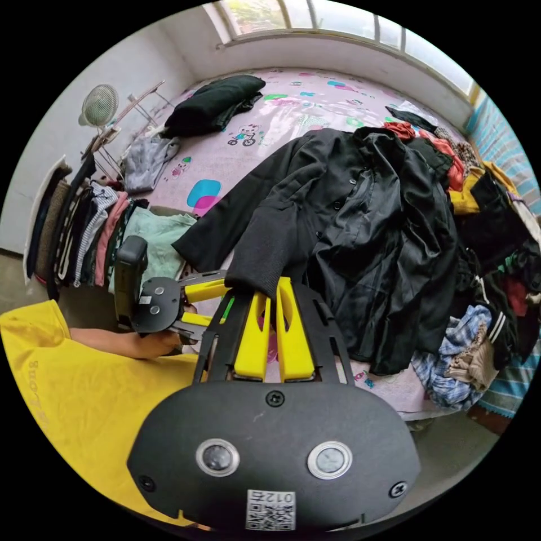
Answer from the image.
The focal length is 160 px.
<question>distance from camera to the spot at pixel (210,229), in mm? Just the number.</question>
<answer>446</answer>
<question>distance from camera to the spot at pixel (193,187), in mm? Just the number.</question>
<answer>537</answer>
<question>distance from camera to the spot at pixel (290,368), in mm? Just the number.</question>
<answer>59</answer>
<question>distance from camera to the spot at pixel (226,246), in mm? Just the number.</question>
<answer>447</answer>
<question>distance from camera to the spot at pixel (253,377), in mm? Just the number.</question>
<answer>58</answer>
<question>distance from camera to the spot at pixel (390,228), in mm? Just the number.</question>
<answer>371</answer>
